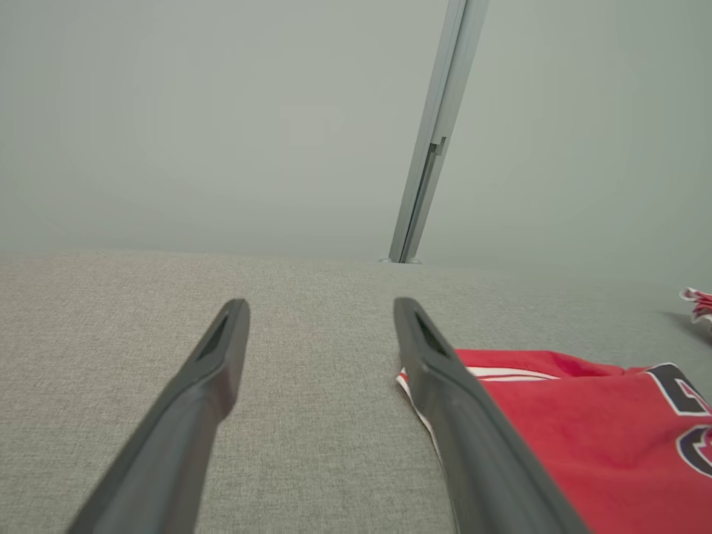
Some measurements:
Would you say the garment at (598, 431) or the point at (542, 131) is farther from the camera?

The point at (542, 131) sits farther back.

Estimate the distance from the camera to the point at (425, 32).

Somewhere near 0.598 metres.

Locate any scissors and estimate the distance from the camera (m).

I can't spot any scissors.

